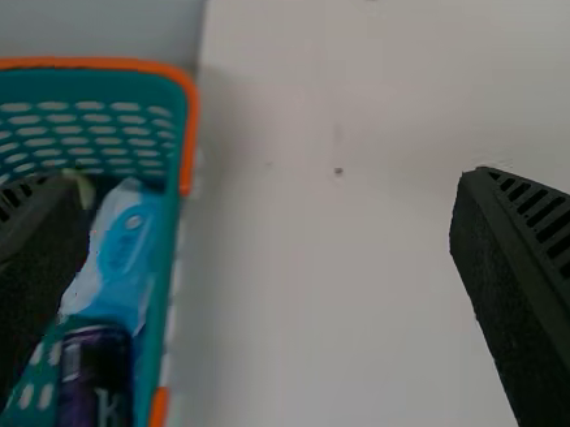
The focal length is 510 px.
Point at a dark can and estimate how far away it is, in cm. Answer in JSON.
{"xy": [94, 388], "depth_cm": 42.1}
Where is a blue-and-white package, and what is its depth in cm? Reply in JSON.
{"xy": [122, 251], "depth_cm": 48.5}
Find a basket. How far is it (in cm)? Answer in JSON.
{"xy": [191, 128], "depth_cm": 37.6}
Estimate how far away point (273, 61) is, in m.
0.487
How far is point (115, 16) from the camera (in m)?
0.579
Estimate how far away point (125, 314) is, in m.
0.467
